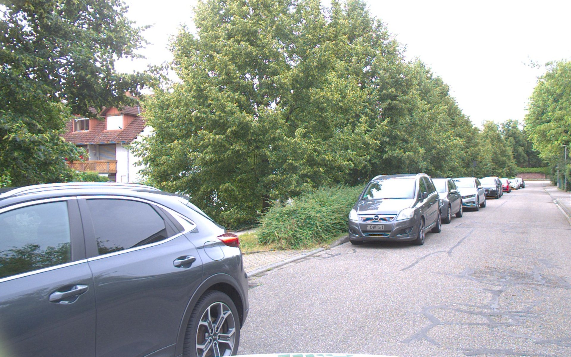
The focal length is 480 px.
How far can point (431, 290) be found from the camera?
6539 mm

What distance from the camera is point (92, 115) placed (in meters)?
7.95

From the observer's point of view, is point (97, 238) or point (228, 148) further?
point (228, 148)

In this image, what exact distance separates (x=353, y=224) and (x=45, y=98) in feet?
22.3

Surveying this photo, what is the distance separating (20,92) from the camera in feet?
21.3

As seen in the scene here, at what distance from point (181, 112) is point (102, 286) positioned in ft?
41.4

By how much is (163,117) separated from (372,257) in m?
9.29

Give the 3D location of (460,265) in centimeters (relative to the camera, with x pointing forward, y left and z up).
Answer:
(832, -295, -148)

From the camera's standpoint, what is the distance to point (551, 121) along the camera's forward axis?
17.5m

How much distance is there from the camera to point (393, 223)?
10616 millimetres

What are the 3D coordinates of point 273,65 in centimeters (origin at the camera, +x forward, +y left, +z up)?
(1470, 51, 320)

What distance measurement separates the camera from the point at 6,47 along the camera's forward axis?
265 inches

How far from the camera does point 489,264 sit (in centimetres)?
837

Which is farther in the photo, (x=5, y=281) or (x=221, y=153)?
(x=221, y=153)

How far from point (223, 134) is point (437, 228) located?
24.9 feet

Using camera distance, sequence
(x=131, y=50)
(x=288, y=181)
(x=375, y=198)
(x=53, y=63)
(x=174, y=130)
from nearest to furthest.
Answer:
(x=53, y=63) < (x=131, y=50) < (x=375, y=198) < (x=288, y=181) < (x=174, y=130)

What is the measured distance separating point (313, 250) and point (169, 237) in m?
7.52

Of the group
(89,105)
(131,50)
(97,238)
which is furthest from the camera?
(131,50)

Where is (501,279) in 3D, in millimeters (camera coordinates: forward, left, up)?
(7262, -3196, -1499)

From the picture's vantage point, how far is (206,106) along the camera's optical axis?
14.8 m

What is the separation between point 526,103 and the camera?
181 ft

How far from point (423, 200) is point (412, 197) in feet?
0.83

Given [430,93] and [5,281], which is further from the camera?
[430,93]
